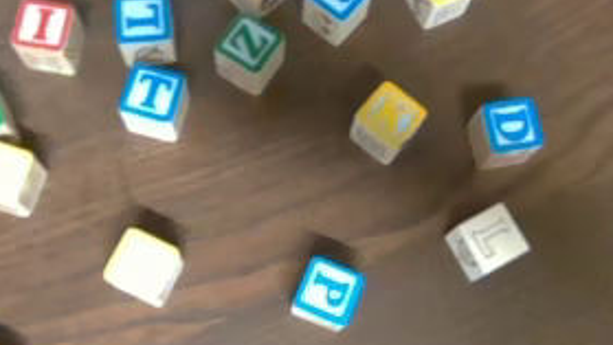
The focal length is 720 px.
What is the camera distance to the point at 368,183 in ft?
1.39

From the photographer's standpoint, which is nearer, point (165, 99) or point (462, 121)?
point (165, 99)

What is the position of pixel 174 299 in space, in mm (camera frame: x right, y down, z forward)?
(-74, 72, 394)

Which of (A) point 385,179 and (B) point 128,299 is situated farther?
(A) point 385,179

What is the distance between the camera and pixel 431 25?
455mm

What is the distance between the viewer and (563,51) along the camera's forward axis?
0.46 meters

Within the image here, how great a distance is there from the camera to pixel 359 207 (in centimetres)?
41.9

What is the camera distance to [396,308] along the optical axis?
15.83 inches

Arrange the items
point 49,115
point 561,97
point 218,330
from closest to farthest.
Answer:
point 218,330 → point 49,115 → point 561,97

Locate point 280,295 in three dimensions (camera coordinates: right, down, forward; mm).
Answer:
(-15, 70, 400)

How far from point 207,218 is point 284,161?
57 mm

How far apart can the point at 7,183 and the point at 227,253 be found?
0.12 metres

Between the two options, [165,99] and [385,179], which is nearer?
[165,99]

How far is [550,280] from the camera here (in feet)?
1.36

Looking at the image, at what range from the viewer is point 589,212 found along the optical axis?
429mm

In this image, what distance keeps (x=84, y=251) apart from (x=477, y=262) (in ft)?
0.72

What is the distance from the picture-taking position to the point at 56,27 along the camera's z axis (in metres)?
0.41

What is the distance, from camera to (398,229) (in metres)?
0.42

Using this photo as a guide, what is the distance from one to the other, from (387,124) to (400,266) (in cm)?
8.2

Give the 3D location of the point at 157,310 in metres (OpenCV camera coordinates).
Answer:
(-0.083, 0.077, 0.392)

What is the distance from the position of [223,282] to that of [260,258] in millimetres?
25

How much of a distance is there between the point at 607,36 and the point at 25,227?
37.8cm

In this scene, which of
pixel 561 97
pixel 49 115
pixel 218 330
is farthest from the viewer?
pixel 561 97
